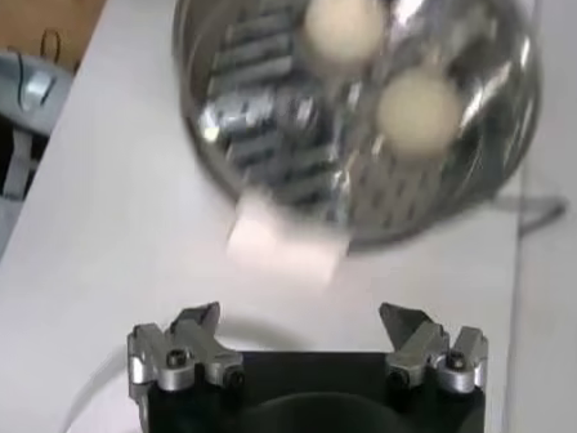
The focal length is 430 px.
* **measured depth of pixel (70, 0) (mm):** 1345
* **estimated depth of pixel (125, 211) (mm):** 481
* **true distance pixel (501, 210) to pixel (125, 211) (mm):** 464
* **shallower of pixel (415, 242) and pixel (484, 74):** pixel (484, 74)
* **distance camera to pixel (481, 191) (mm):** 334
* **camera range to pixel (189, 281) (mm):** 474
